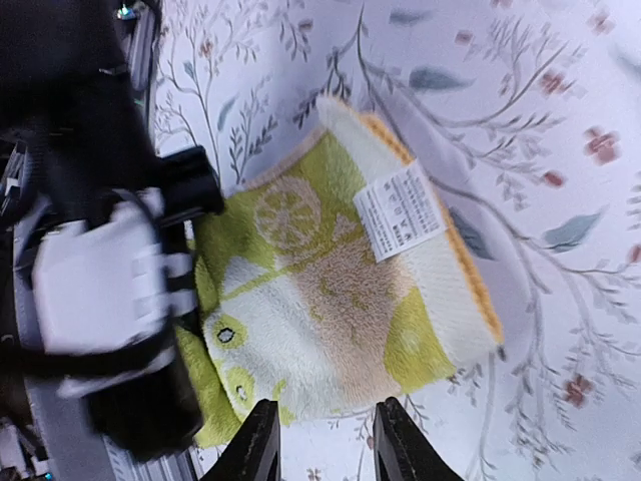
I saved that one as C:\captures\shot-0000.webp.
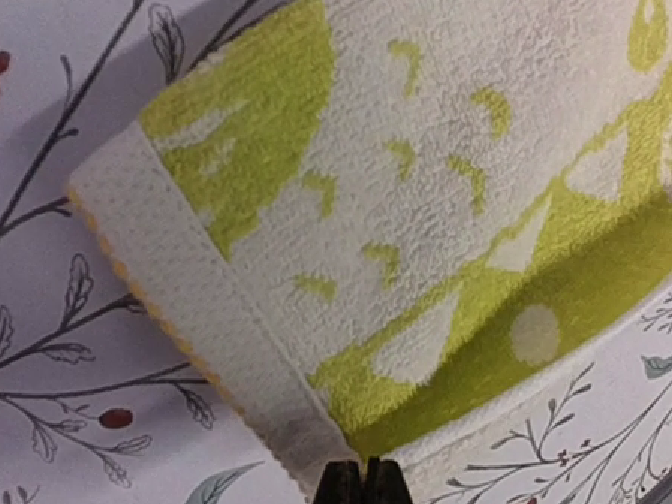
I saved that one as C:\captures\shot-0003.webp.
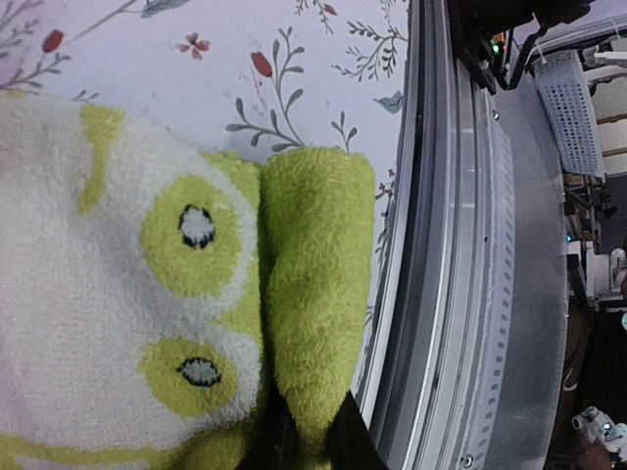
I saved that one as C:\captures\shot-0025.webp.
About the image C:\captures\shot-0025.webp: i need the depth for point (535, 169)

0.36 m.

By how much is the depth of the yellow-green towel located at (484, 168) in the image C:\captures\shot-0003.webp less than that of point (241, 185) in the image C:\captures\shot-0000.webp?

0.09 m.

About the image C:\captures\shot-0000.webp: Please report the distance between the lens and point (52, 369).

0.07 m.

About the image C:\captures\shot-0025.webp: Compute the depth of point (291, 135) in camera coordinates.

0.11 m.

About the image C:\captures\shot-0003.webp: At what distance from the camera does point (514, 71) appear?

0.10 m.

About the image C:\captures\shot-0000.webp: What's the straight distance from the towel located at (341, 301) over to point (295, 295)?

0.02 m.

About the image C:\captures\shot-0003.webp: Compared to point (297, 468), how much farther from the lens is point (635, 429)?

0.05 m.

